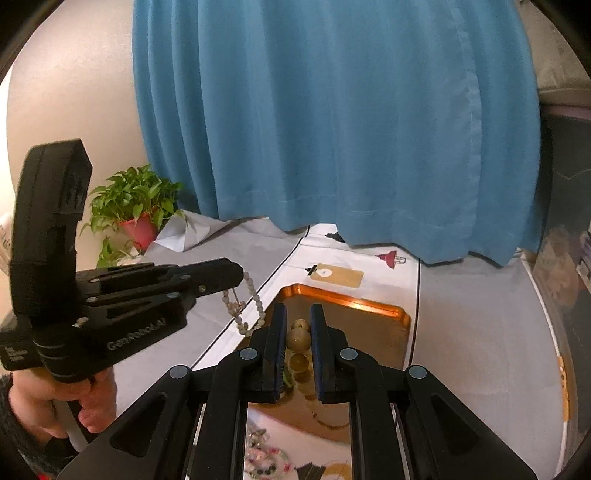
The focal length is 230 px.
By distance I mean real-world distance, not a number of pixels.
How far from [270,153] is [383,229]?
13.52 inches

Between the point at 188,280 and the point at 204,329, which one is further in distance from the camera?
the point at 204,329

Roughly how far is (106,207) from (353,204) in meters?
0.748

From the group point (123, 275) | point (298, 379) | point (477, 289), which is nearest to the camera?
point (298, 379)

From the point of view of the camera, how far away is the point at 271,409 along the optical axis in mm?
253

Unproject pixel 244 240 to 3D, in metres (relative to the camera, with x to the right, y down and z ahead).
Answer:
(-0.157, -0.030, 0.676)

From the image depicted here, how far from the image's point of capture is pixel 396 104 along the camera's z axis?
348 millimetres

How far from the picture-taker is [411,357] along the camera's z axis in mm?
292

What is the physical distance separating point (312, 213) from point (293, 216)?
0.057 m

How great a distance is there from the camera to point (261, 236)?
68.3cm

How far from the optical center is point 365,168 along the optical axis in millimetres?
441

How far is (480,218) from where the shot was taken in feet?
1.236

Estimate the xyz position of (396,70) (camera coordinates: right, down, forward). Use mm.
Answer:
(192, -344, 304)

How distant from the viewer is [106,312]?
0.254 feet

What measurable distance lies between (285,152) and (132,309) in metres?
0.523

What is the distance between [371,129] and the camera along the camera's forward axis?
1.300 ft

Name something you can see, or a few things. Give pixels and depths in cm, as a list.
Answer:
- tray [369, 307]: 39.1 cm
- potted plant [134, 213]: 51.6 cm

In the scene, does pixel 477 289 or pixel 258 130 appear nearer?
pixel 477 289
